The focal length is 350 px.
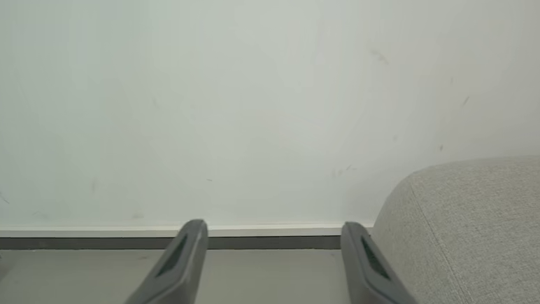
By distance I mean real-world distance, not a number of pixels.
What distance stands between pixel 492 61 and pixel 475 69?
29mm

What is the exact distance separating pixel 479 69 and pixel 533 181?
0.322m

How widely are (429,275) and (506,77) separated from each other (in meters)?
0.472

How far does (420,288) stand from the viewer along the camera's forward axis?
0.303m

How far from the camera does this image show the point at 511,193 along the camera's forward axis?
13.25 inches

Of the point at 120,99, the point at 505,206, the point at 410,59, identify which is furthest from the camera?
the point at 120,99

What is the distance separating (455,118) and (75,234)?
0.901 metres

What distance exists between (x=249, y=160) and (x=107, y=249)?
18.40 inches

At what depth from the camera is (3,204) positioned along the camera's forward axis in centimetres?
84.2

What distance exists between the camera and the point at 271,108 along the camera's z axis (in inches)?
26.56

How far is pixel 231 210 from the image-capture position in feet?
2.558

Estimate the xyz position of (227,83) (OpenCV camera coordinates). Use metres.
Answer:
(-0.080, -0.125, 0.666)

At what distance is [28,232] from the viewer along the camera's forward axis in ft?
2.812

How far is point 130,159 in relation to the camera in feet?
2.474

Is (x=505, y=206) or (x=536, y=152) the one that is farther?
(x=536, y=152)

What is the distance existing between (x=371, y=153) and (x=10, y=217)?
904mm

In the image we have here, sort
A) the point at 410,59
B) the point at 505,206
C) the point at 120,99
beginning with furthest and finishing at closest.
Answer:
the point at 120,99, the point at 410,59, the point at 505,206

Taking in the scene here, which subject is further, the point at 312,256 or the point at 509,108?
the point at 312,256

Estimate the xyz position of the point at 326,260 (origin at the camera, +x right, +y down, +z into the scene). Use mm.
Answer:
(128, 250, 757)

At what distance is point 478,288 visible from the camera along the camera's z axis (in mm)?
254

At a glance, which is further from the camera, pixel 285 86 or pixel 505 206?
pixel 285 86

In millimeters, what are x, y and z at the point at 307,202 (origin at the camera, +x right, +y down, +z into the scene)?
(81, 113, 752)

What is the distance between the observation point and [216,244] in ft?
2.679
